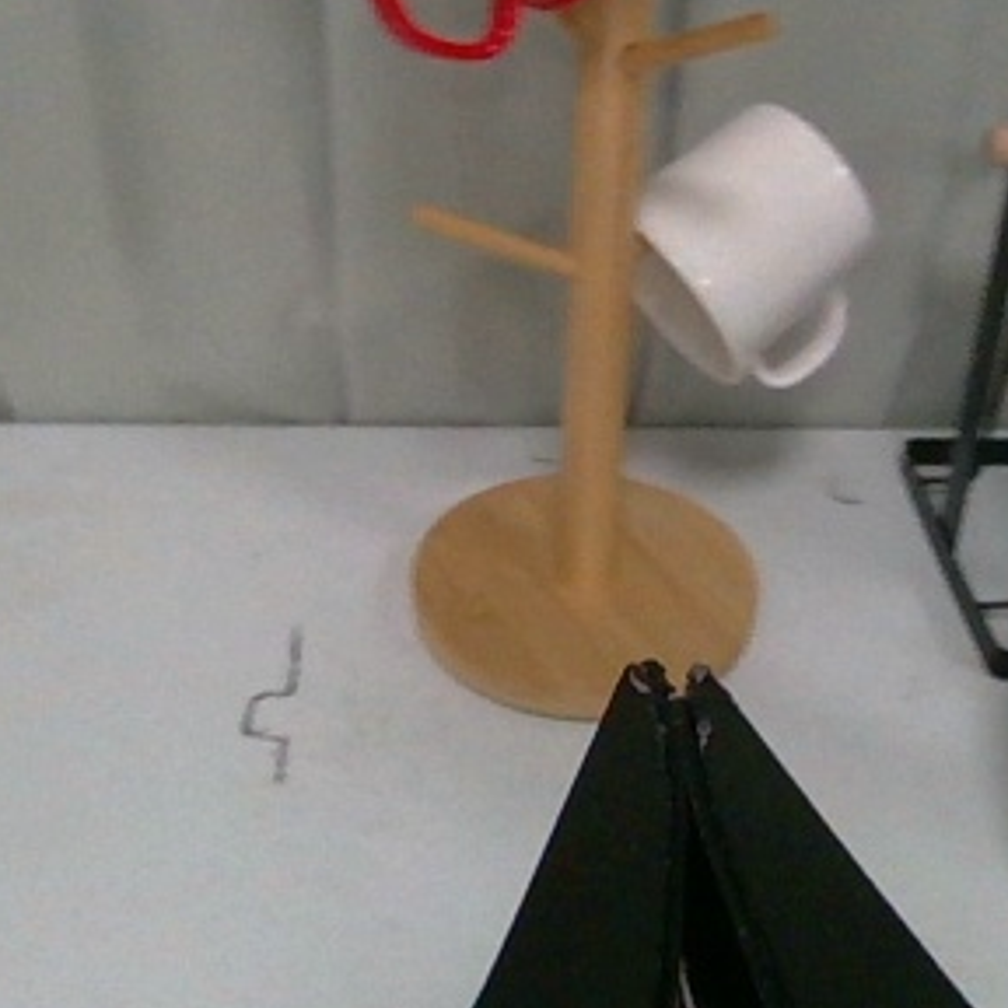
[request] To grasp the cup at <761, 218>, what opening width is needed?
[reply] 8.3cm
